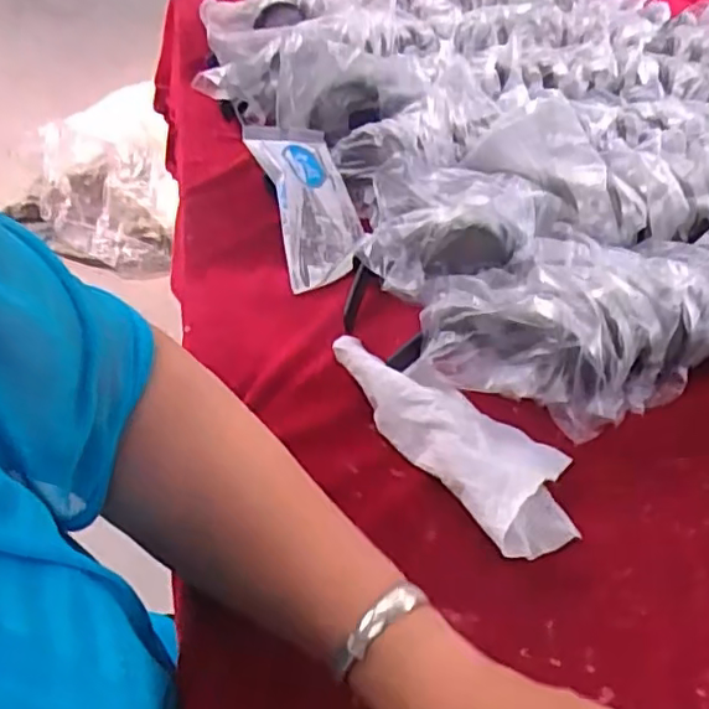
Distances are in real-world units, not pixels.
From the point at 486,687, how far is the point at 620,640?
14.7 cm

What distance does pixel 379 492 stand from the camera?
41.5 centimetres

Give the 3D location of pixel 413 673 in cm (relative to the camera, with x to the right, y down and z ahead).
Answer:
(2.1, 11.4, 25.6)

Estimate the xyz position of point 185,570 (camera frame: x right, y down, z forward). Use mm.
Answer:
(-80, 102, 340)

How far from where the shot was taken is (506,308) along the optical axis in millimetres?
456

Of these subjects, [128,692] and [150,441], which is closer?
[128,692]

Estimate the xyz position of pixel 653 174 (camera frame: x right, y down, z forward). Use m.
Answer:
(0.228, -0.137, 0.548)

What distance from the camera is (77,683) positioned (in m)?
0.225

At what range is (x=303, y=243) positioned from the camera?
0.575 metres

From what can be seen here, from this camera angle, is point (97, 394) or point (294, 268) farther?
point (294, 268)

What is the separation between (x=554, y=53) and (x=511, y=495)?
584 millimetres

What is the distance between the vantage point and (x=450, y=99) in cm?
62.9

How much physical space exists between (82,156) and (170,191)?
1.071 ft

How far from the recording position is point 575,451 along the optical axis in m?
0.455

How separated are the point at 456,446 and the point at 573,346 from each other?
0.096 m

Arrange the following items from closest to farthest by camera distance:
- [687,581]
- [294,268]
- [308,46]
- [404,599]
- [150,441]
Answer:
[404,599]
[150,441]
[687,581]
[294,268]
[308,46]

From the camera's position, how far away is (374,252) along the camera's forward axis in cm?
53.5

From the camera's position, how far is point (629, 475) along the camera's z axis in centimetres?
44.8

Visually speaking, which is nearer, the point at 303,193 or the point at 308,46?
the point at 303,193

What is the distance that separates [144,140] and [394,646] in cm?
166.5

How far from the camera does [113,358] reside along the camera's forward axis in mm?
306

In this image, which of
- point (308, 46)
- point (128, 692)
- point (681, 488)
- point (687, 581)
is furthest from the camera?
point (308, 46)

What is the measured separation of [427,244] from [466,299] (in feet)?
0.209
